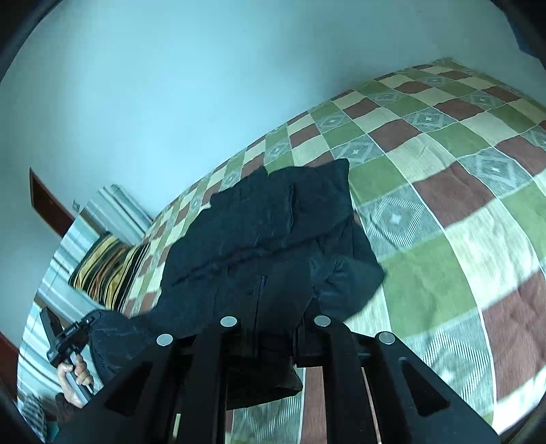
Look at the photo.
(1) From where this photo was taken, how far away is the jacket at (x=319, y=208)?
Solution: 315 mm
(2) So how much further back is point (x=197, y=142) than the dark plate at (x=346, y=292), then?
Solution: Not in view
